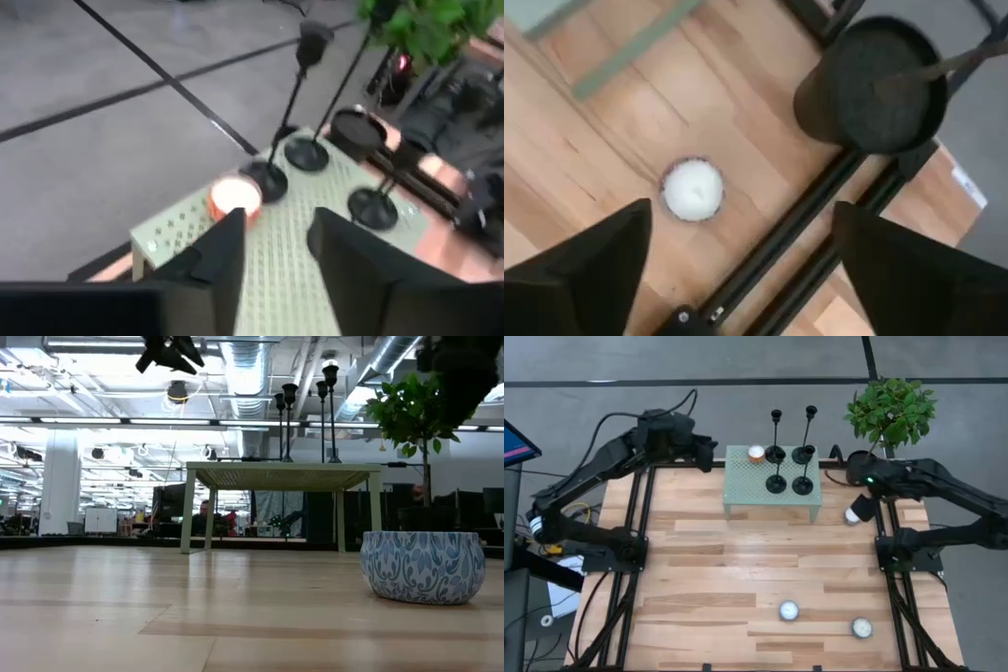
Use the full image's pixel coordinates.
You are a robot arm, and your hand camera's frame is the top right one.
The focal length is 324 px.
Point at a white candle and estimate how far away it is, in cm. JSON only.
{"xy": [692, 189], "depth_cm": 29.9}
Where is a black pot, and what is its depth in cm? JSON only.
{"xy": [883, 82], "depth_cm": 25.0}
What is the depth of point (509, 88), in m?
0.293
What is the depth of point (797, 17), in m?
0.360
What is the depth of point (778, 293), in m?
0.338
